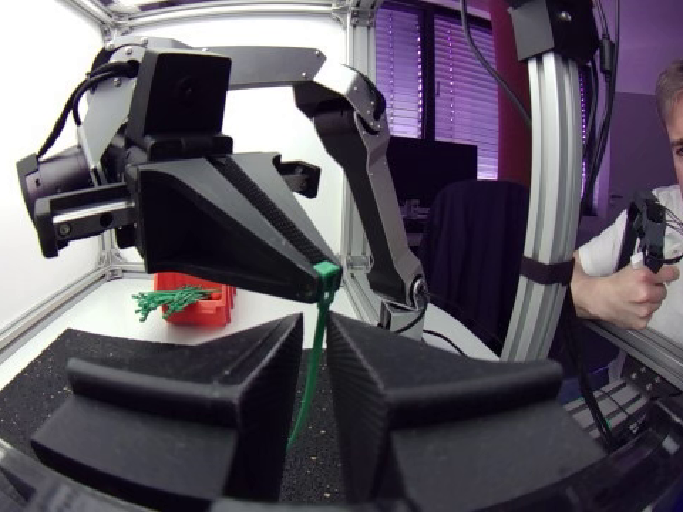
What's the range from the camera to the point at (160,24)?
I'd say 63.3 cm.
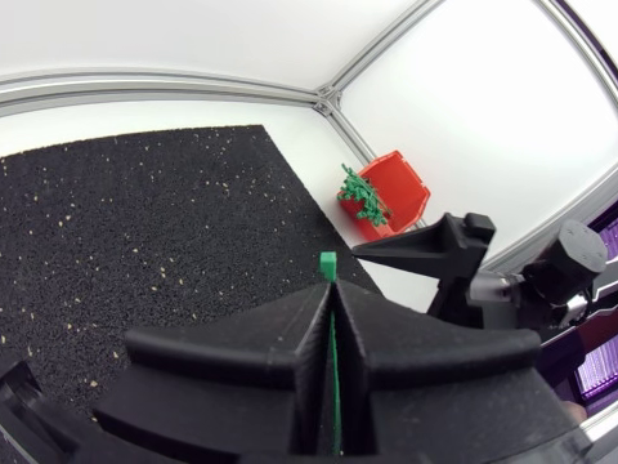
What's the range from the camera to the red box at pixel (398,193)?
I'd say 70.8 cm.
